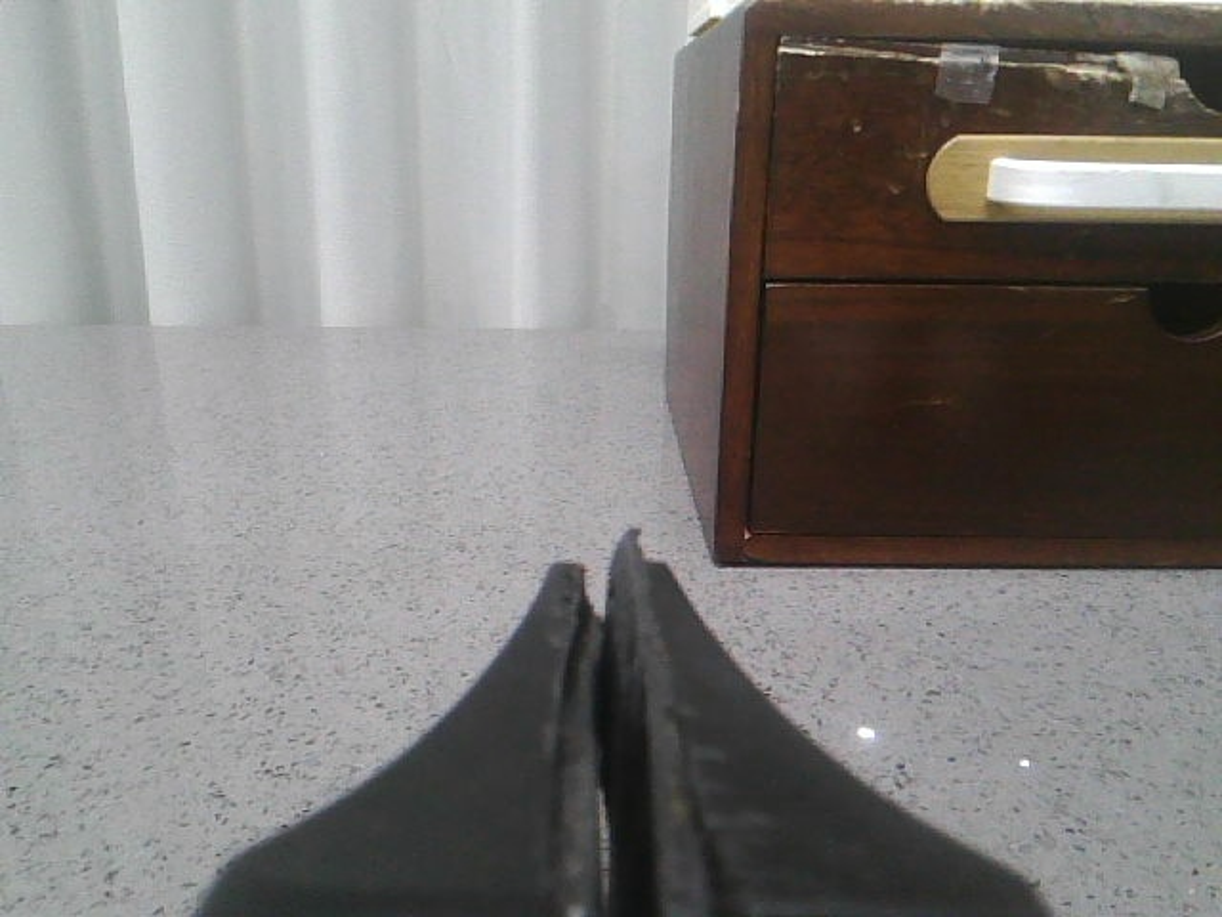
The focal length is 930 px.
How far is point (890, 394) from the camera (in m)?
0.355
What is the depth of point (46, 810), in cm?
24.6
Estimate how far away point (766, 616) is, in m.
0.341
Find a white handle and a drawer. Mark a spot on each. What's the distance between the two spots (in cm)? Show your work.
White handle: pixel (1020, 182), depth: about 30.9 cm
Drawer: pixel (965, 409), depth: about 35.7 cm
Gap across the image: about 7.4 cm
Depth gap = 35.7 - 30.9 = 4.8 cm
Total distance = sqrt(gap across the image^2 + depth gap^2) = sqrt(7.4^2 + 4.8^2) = 8.8 cm
